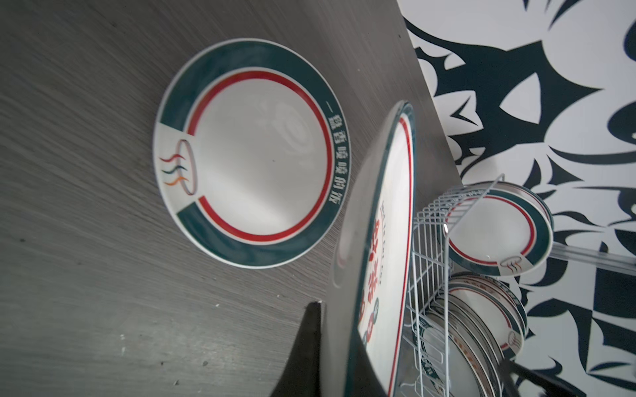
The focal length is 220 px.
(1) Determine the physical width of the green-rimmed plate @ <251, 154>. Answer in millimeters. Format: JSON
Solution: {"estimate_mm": 196}
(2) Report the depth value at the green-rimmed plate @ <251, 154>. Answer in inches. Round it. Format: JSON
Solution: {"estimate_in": 8}
